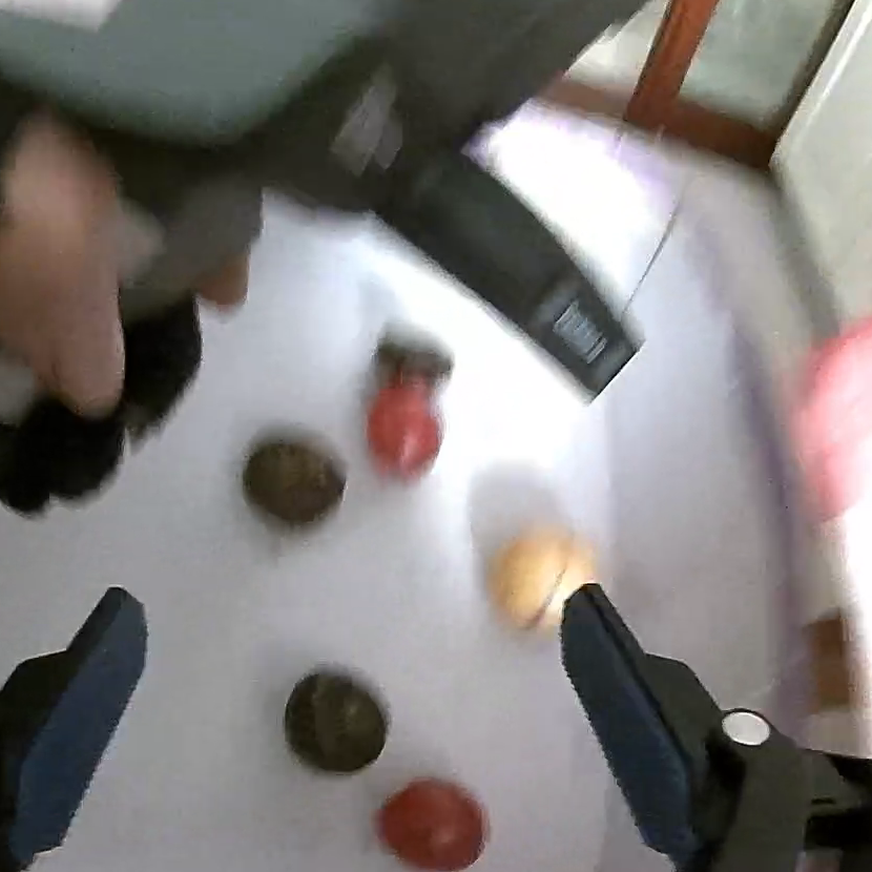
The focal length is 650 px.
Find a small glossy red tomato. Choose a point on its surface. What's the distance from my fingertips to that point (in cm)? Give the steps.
Where the fingertips would meet: at (361, 610), depth: about 12.9 cm
Small glossy red tomato: at (401, 432), depth: about 27.0 cm
Forward = object depth - fingertip depth = 27.0 - 12.9 = 14.1 cm
Right of the fingertips: about 1.8 cm
Down from the fingertips: about -3.6 cm
Straight-line distance = sqrt(forward^2 + right^2 + down^2) = sqrt(14.1^2 + 1.8^2 + (-3.6)^2) = 14.7 cm
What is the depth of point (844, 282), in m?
0.883
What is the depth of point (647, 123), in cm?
126.1
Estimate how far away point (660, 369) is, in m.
0.249
